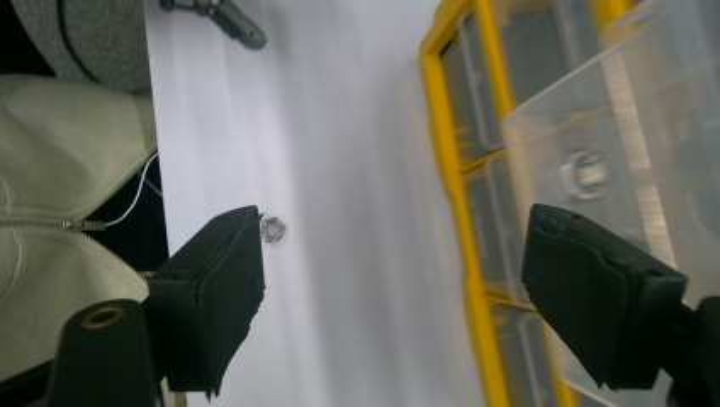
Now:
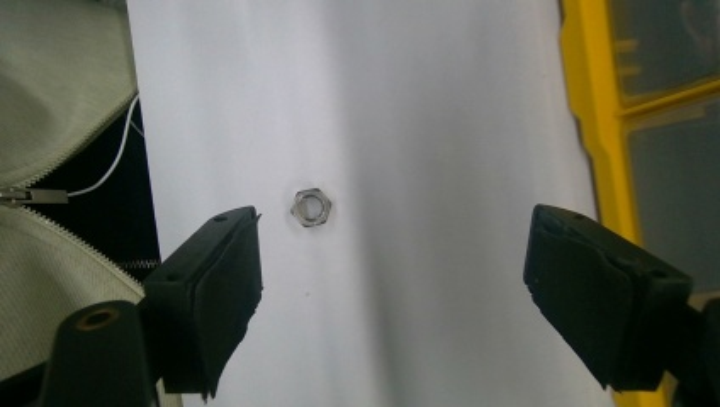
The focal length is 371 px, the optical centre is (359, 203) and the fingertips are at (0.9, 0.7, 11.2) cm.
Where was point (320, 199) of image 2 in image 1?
[277, 224]
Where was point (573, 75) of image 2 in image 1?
[436, 147]
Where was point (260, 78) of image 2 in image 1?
[240, 146]
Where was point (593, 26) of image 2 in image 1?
[443, 118]
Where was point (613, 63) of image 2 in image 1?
[455, 140]
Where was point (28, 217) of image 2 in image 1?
[82, 240]
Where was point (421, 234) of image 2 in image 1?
[346, 248]
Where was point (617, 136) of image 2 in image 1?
[460, 185]
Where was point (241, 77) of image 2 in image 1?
[227, 145]
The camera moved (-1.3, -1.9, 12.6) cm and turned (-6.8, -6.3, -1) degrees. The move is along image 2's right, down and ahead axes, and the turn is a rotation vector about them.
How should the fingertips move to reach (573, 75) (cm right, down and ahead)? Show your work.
Match in image 1: (436, 147)
Lens distortion: small
With the camera's turn undone = (436, 147) rotated by (6.8, 6.3, 1) degrees = (484, 100)
Shift in x = 484 - 573 = -89 px
Pixels from centre = 484 - 359 = 125 px
Depth = (focal length · move right - pixels from centre · move ahead) / shift = (371 · (-1.3) - 125 · 12.6) / (-89) = (-482.3 - 1575) / (-89) = -2057.3 / (-89) = 23.1 cm
Right of the camera ≈ 13.5 cm
Down from the camera ≈ -8.1 cm
From the fingertips = (right, down, depth) - fingertips = (13.5, -8.1, 23.1) - (0.9, 0.7, 11.2) = (12.6, -8.8, 11.9) cm
Is that point where the fingertips would close? no
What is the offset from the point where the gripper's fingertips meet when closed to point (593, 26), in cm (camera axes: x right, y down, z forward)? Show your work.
Match in image 1: (443, 118)
Lens distortion: small
With the camera's turn undone = (443, 118) rotated by (6.8, 6.3, 1) degrees = (493, 68)
Shift in x = 493 - 593 = -100 px
Pixels from centre = 493 - 359 = 134 px
Depth = (focal length · move right - pixels from centre · move ahead) / shift = (371 · (-1.3) - 134 · 12.6) / (-100) = (-482.3 - 1688.4) / (-100) = -2170.7 / (-100) = 21.7 cm
Right of the camera ≈ 13.9 cm
Down from the camera ≈ -10.5 cm
From the fingertips = (right, down, depth) - fingertips = (13.9, -10.5, 21.7) - (0.9, 0.7, 11.2) = (13.0, -11.2, 10.5) cm
Is that point where the fingertips would close? no
